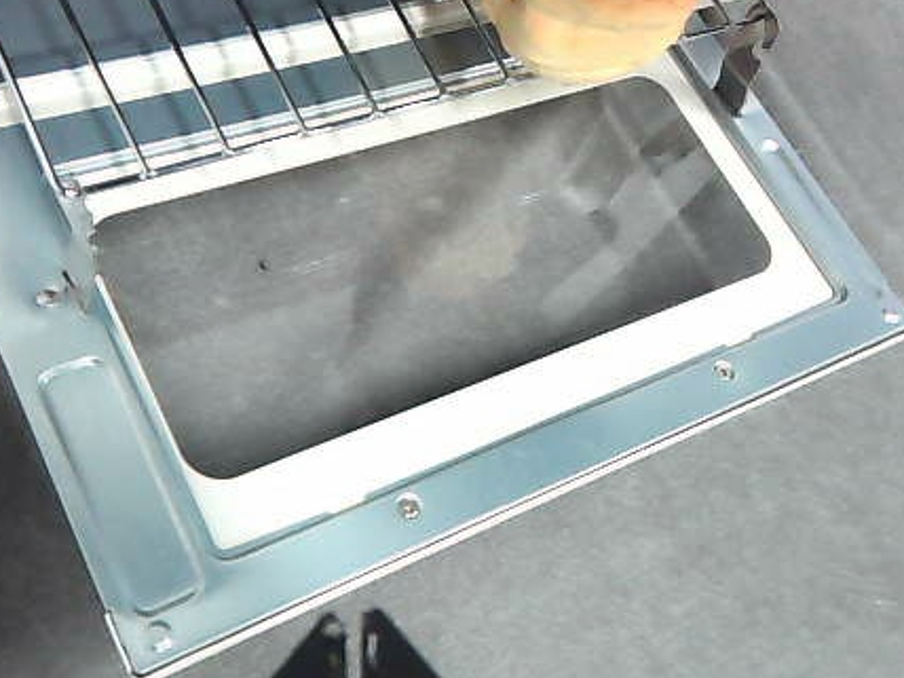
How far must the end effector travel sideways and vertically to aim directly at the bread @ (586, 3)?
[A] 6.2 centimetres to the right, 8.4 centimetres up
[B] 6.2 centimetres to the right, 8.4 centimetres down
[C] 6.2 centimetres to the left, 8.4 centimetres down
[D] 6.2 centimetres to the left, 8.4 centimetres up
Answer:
A
